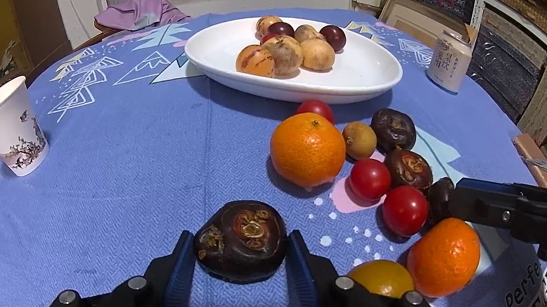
<question>When the dark wrinkled fruit seen at (240, 244) and the tomato seen at (404, 209) are slid together sideways, which edge of the dark wrinkled fruit seen at (240, 244) makes contact, left or right?
[A] right
[B] left</question>
<answer>[A] right</answer>
<question>If you tore the picture into two strips with a vertical tear separating the dark wrinkled fruit seen at (240, 244) from the tomato seen at (404, 209), which strip would the dark wrinkled fruit seen at (240, 244) be on, the right or left strip?
[A] right
[B] left</question>
<answer>[B] left</answer>
